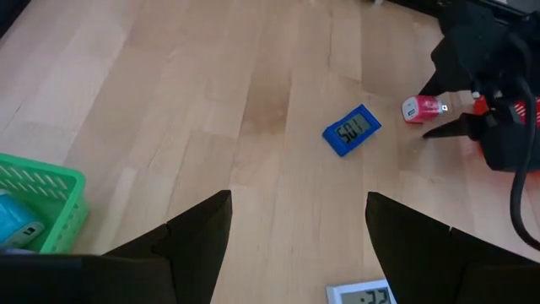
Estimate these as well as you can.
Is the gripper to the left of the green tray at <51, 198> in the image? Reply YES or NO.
NO
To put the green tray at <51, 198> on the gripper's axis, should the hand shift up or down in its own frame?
down
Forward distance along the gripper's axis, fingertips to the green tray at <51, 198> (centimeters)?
8.9 centimeters
